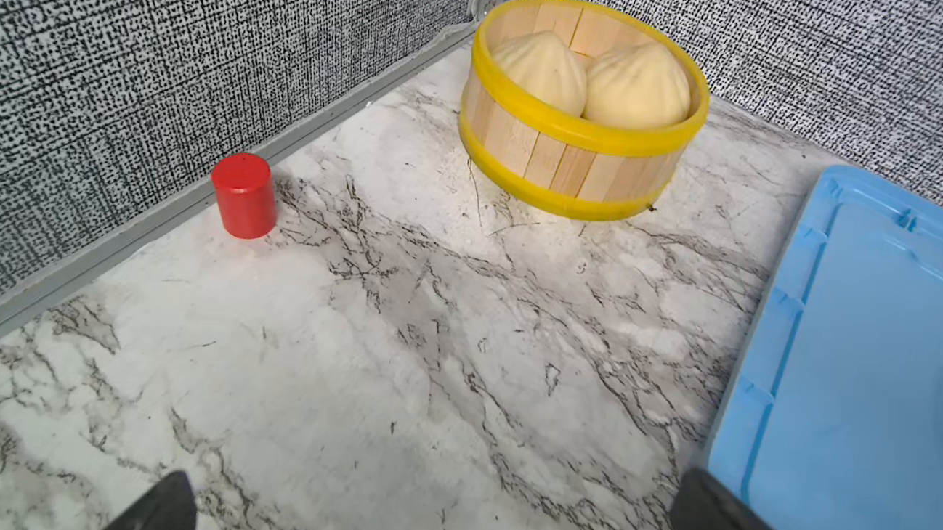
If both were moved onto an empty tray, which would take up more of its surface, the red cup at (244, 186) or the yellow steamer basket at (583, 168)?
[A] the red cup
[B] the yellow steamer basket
B
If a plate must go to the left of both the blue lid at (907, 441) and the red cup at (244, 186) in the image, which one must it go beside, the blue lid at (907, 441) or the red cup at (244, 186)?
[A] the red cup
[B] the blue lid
A
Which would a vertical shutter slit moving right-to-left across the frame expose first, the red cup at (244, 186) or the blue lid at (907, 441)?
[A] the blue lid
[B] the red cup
A
